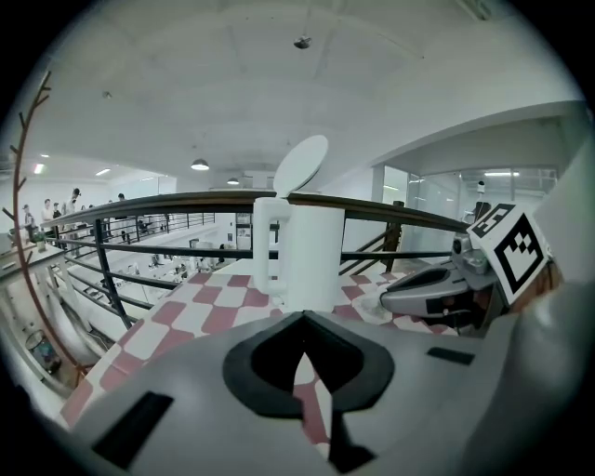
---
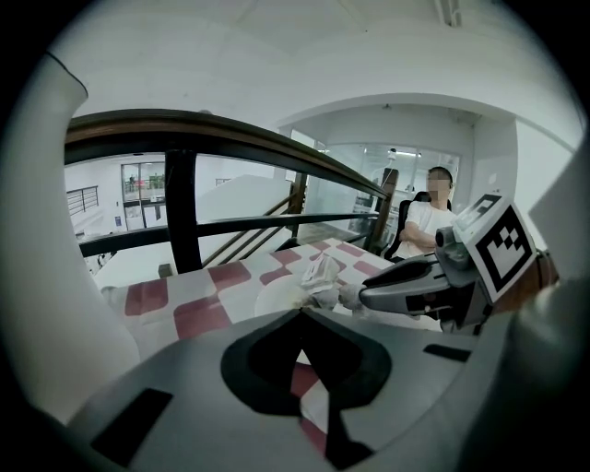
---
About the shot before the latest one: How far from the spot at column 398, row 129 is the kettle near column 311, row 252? 2.80 m
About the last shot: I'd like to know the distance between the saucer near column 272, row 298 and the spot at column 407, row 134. My estimate is 3.56 m.
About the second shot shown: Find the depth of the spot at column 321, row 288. Approximately 0.18 m.
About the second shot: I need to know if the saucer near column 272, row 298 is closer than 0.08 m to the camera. No
